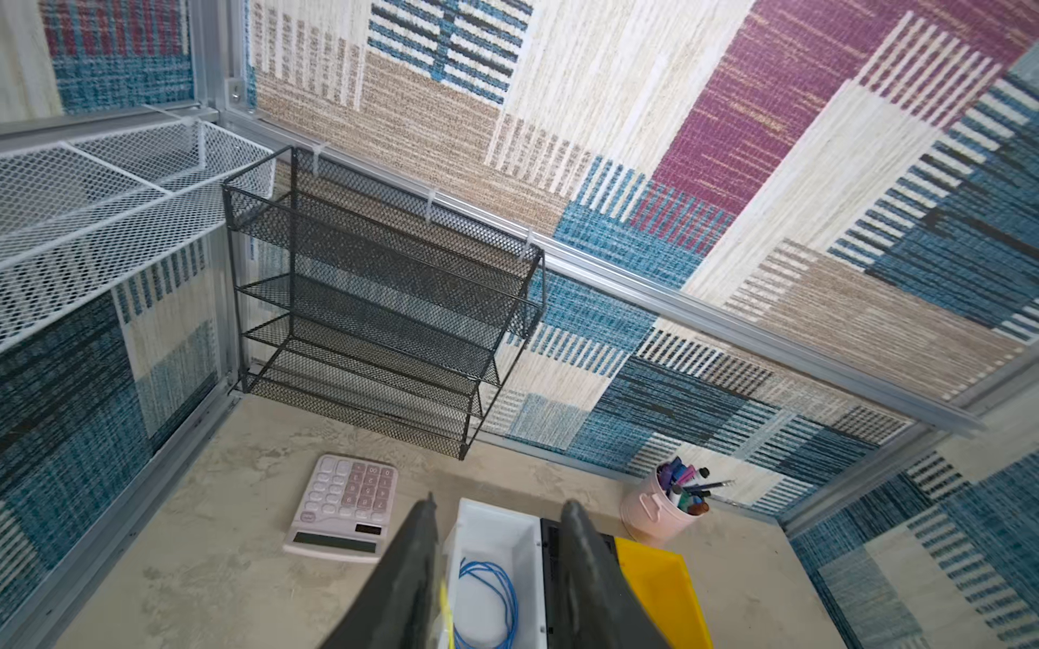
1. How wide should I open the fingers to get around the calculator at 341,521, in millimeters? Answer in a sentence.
The calculator at 341,521 is roughly 118 mm across.
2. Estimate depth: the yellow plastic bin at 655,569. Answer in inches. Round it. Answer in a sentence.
The distance from the camera to the yellow plastic bin at 655,569 is 22 in.
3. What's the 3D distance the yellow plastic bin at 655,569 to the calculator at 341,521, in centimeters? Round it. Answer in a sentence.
Measured in 3D, the distance from the yellow plastic bin at 655,569 to the calculator at 341,521 is 48 cm.
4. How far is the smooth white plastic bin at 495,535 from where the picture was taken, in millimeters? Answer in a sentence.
The camera is separated from the smooth white plastic bin at 495,535 by 527 mm.
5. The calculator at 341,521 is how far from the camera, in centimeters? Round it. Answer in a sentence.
The calculator at 341,521 appears at a camera distance of 48 cm.
